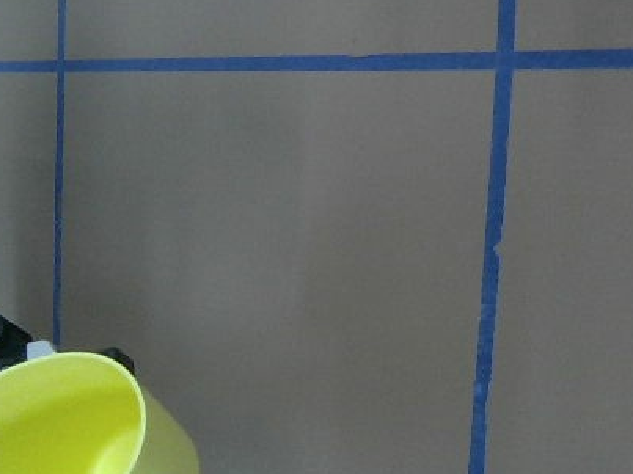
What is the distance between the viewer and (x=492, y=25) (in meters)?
0.389

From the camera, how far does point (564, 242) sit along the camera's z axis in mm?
378

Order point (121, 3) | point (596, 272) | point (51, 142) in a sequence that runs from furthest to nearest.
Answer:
1. point (51, 142)
2. point (121, 3)
3. point (596, 272)

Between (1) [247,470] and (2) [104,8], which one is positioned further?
(2) [104,8]

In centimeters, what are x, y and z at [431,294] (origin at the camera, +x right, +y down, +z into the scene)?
(6.7, 3.4, 42.8)

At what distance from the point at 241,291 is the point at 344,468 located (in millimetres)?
138

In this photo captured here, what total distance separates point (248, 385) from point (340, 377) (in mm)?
81

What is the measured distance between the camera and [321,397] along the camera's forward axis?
0.484 metres

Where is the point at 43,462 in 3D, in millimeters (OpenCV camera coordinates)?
(-112, 93, 307)

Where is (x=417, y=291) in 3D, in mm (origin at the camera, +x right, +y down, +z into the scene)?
(60, 32, 434)

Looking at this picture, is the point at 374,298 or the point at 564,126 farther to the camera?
the point at 374,298

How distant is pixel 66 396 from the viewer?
306 millimetres

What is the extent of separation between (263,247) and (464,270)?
0.495ft

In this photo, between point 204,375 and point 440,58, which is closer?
point 440,58

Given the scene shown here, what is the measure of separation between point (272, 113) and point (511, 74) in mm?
169

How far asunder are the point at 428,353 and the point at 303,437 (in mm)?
117

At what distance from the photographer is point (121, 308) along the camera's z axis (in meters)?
0.600

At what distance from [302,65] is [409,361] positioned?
20.0cm

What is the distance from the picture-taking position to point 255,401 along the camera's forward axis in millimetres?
520

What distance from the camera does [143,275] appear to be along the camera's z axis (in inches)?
22.84

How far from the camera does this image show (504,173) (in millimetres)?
393

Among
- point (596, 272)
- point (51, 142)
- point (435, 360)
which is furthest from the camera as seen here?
point (51, 142)

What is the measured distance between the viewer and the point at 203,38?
1.701 feet
